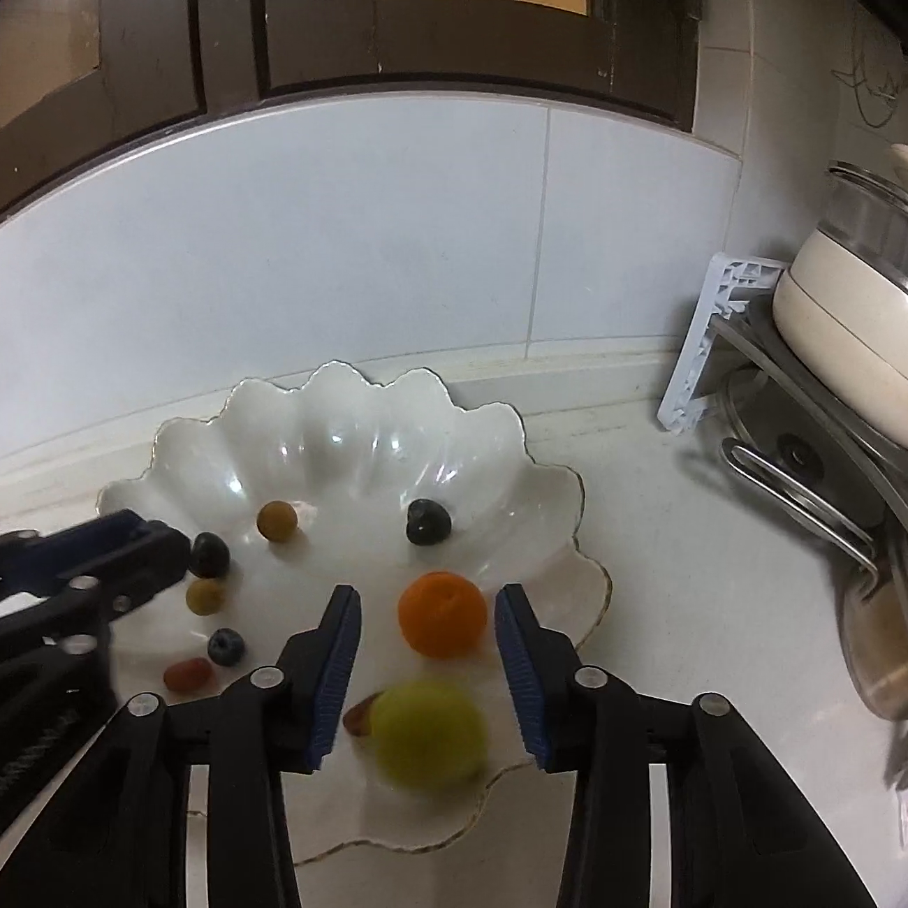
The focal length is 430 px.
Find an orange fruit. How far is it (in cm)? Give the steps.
Pixel: (442, 610)
Opposite edges: (442, 571), (442, 658)
Apparent size = 658 - 571 = 87 px
Actual size ~ 4.4 cm
Depth = focal length * actual size / apparent size = 430 * 4.4 / 87 = 21.7 cm
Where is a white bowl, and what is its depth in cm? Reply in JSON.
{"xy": [349, 449], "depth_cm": 29.1}
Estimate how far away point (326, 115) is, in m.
0.170
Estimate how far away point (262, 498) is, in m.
0.283
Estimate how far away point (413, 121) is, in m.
0.184
